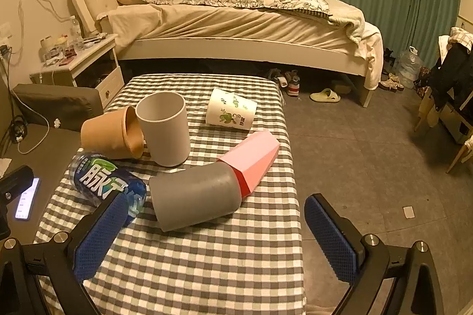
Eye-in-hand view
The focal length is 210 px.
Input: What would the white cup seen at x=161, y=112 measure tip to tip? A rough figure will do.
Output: The actual length of the white cup seen at x=161, y=112 is close to 12 cm.
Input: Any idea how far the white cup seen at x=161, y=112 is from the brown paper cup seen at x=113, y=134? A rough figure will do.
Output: The real-world distance between the white cup seen at x=161, y=112 and the brown paper cup seen at x=113, y=134 is approximately 8 cm.
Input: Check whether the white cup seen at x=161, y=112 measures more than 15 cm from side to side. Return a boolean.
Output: false
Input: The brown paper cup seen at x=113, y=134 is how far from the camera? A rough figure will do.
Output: In this image, the depth of the brown paper cup seen at x=113, y=134 is roughly 29 cm.
